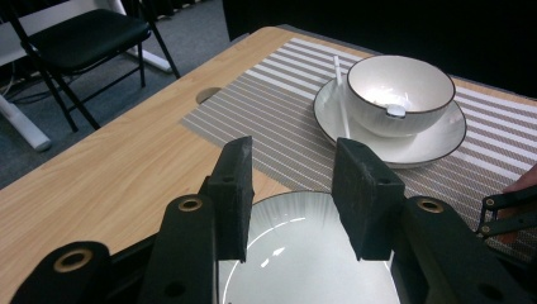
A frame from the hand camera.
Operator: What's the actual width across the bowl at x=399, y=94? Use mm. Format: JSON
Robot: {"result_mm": 112}
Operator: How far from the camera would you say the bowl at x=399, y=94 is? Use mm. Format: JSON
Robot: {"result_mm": 350}
